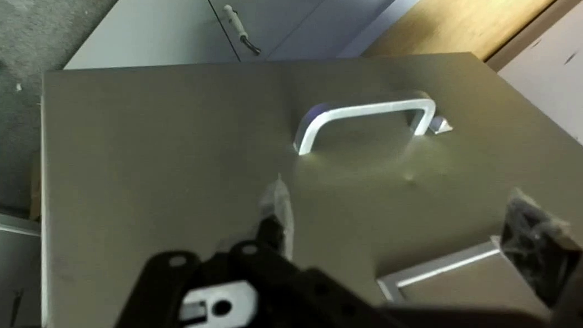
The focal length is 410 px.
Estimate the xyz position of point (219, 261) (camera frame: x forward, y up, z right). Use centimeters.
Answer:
(11.8, -2.8, -2.1)

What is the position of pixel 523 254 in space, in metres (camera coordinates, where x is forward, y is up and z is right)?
(0.141, -0.033, 0.083)

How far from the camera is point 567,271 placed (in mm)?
118

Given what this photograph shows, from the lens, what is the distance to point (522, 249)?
14.2 cm

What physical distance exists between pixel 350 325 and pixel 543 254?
0.086 meters

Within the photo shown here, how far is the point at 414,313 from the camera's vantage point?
92 millimetres

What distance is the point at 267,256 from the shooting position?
112mm

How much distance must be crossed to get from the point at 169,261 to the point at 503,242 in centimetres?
12.7

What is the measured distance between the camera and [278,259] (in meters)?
0.111

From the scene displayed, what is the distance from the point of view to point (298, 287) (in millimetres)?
90

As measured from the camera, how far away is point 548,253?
12.6 centimetres

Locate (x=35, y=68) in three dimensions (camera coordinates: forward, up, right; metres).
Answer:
(1.475, 0.331, -0.886)

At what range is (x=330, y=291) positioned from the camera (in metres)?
0.090

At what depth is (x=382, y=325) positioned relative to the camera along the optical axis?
7.6 cm
